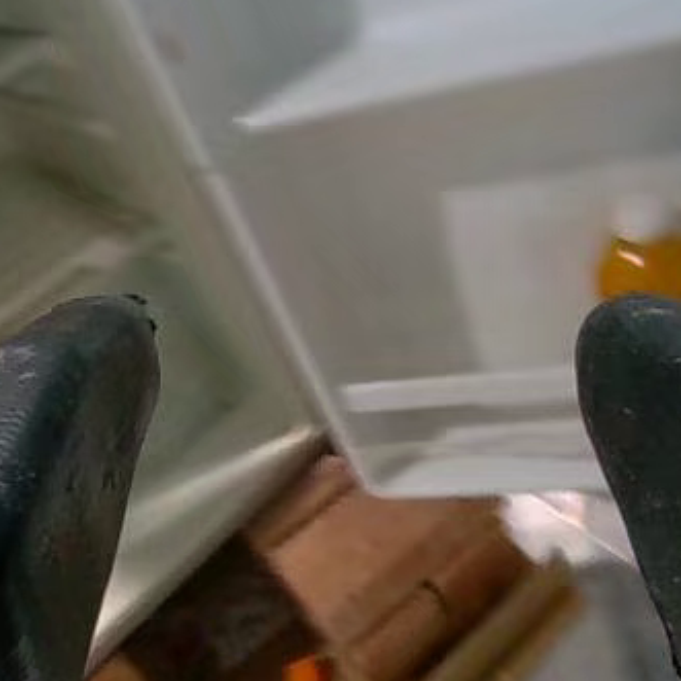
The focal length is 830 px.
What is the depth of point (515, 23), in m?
0.432
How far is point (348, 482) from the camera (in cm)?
79.2
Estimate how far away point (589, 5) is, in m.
0.420
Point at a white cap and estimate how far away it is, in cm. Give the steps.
Position in the image: (640, 217)
Endpoints: (612, 218), (671, 218)
Span in the image = 671 - 612 = 59 px
Physical span ≈ 3.4 cm
Depth = focal length × physical span / span in the image = 830 × 3.4 / 59 = 47.8 cm
